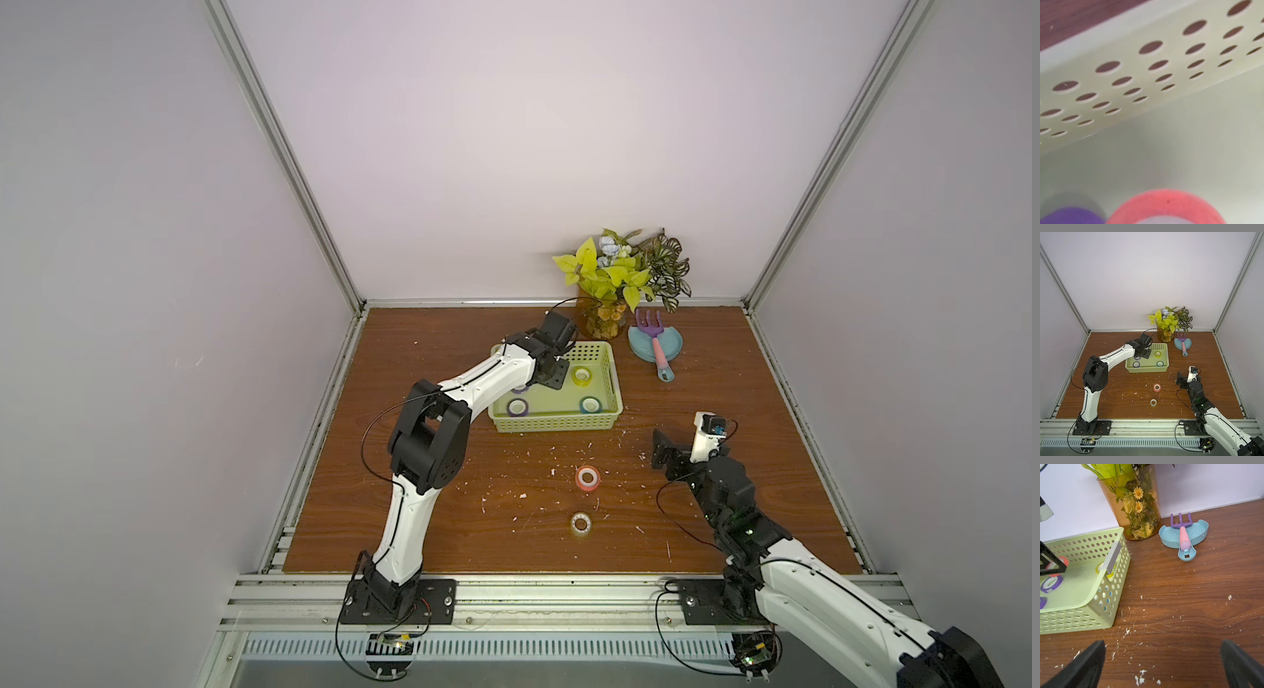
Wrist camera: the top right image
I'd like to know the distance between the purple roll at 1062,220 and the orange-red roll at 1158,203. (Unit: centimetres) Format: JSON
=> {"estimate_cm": 9.0}
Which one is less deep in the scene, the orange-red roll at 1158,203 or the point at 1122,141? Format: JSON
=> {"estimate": "orange-red roll at 1158,203"}
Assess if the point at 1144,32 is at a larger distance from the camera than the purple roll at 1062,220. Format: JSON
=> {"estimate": false}
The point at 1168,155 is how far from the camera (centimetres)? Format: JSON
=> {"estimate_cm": 14.9}
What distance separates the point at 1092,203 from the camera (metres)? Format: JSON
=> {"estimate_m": 0.152}
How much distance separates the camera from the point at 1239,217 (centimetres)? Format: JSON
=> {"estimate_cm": 14.1}
